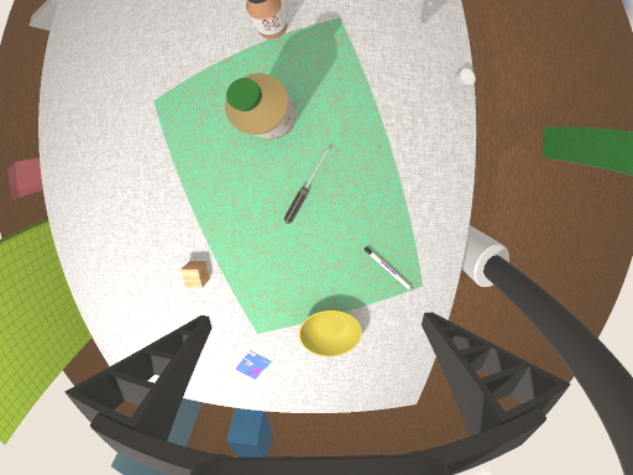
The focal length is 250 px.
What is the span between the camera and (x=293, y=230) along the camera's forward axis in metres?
0.384

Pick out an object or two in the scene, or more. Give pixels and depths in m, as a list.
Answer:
- cube [195,273]: 0.374 m
- cylinder [465,77]: 0.275 m
- bowl [329,333]: 0.446 m
- pen [387,267]: 0.395 m
- screwdriver [301,196]: 0.352 m
- bottle [265,109]: 0.212 m

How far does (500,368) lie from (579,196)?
2404mm

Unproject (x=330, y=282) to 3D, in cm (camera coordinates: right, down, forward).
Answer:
(2.4, 7.6, 41.3)

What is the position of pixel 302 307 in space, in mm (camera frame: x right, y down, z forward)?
(-25, 125, 431)

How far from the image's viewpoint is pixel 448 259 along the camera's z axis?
1.306 feet

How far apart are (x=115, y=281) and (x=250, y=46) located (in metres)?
0.546

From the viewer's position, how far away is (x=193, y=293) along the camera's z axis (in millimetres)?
429

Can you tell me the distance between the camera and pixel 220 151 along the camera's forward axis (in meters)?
0.343

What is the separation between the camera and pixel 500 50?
915 millimetres

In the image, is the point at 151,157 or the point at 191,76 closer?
the point at 191,76

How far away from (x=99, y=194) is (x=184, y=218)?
22.5 cm

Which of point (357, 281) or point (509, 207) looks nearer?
point (357, 281)

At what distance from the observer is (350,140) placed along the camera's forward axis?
337mm

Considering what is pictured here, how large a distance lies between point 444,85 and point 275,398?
0.752m

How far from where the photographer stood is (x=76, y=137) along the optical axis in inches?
12.58

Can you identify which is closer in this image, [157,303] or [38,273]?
[157,303]

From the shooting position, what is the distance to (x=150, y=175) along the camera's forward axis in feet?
1.159
